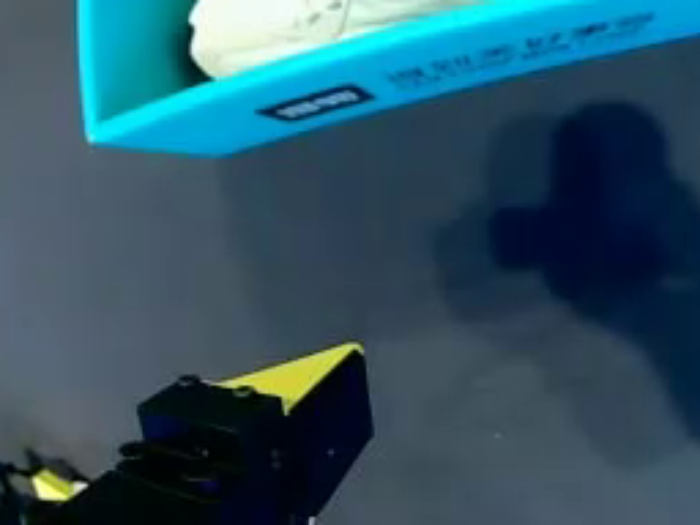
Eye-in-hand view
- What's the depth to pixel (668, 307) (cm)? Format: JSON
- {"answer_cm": 32.6}
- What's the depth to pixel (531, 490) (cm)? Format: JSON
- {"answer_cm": 37.2}
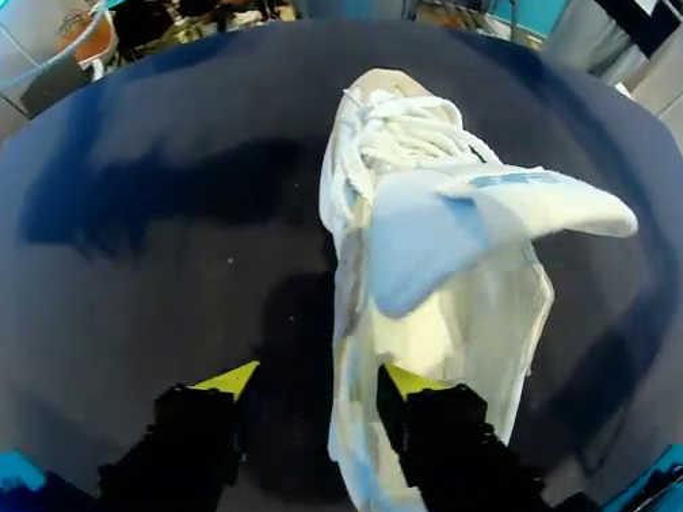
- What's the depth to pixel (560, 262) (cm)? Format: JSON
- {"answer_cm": 19.9}
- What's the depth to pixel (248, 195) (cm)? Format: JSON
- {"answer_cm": 21.3}
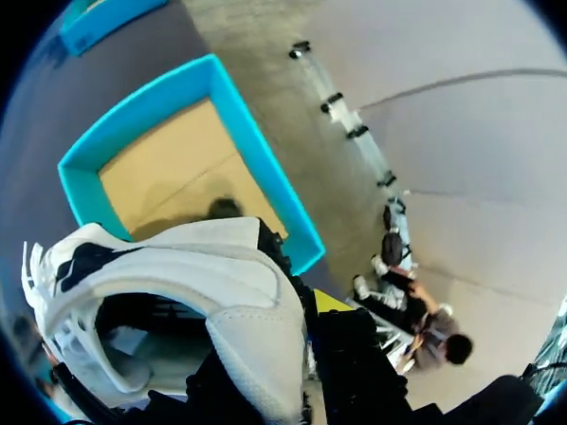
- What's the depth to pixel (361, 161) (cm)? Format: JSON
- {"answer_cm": 147.9}
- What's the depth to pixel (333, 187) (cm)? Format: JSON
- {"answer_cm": 139.6}
